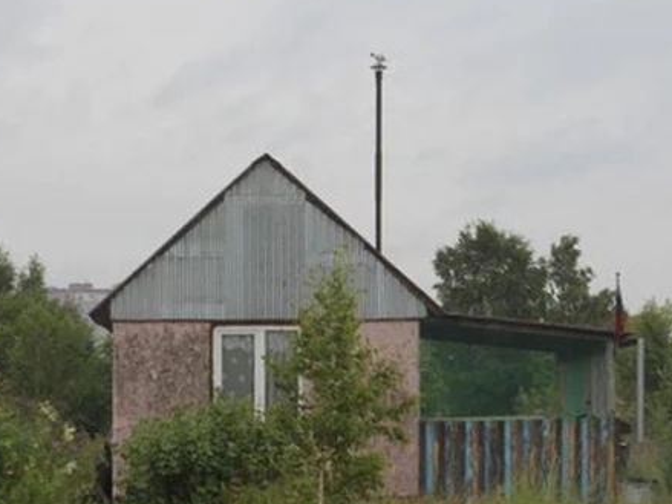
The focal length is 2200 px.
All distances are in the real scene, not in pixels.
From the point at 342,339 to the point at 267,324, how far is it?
33.0ft

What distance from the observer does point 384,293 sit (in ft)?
113

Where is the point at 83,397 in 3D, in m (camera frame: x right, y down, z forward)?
(-6.53, 3.76, 56.67)

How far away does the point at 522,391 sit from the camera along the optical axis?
54141 mm

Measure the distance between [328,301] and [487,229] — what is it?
4082 cm

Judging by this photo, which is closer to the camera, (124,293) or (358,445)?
(358,445)

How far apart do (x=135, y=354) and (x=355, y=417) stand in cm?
1057

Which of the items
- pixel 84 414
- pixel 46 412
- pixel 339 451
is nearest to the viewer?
pixel 339 451

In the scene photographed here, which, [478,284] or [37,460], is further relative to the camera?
[478,284]

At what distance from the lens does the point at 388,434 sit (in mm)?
24039

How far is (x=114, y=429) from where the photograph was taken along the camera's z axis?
113ft

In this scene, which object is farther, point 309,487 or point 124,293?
point 124,293

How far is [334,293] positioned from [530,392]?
29.3 metres

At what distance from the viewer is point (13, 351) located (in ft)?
195

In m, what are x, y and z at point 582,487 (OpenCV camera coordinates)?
(3.59, 3.44, 32.20)

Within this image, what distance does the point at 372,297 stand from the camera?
113ft

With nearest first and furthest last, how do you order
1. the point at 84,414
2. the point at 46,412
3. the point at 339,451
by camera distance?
the point at 339,451
the point at 46,412
the point at 84,414

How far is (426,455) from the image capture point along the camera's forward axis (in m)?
34.0

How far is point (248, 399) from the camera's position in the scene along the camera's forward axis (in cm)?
3354

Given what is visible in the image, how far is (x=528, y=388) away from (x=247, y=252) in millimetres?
22195

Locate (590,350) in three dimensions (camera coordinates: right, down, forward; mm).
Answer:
(4605, 1775, 39989)

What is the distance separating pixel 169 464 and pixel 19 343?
30.3 meters

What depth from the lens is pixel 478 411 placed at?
5634 cm
